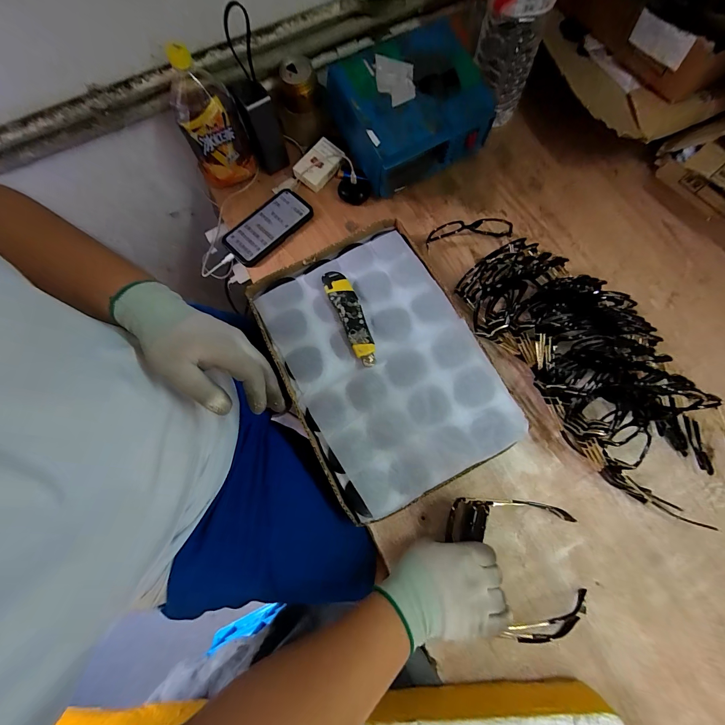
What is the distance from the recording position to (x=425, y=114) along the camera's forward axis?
52.1 cm

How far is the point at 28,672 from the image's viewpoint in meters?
0.181

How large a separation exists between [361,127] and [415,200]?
5.82 inches

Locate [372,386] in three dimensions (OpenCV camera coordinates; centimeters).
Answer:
(1.4, 3.4, 46.0)

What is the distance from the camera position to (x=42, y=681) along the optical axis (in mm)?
192

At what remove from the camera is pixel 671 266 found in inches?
21.92

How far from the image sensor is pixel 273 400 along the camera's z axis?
0.342 meters

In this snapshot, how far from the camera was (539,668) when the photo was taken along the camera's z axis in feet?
1.294

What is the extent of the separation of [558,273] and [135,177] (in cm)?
83.8

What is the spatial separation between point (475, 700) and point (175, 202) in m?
0.990

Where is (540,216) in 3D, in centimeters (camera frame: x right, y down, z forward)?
(32.7, -26.9, 58.7)

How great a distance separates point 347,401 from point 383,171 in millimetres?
394

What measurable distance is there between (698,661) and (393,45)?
1.036m

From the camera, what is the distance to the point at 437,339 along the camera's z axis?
477 millimetres

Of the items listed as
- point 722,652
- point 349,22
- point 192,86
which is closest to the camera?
point 722,652

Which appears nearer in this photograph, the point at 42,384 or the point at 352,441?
the point at 42,384

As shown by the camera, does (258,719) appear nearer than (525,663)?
Yes

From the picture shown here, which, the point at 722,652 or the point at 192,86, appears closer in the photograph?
the point at 722,652

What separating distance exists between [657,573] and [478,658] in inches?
10.28

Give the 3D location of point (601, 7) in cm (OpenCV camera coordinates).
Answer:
(41.3, -61.2, 55.2)

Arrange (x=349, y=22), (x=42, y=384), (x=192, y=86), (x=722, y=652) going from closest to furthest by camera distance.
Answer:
1. (x=42, y=384)
2. (x=722, y=652)
3. (x=192, y=86)
4. (x=349, y=22)

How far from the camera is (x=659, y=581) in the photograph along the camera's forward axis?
419mm

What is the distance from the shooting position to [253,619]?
74.1 centimetres
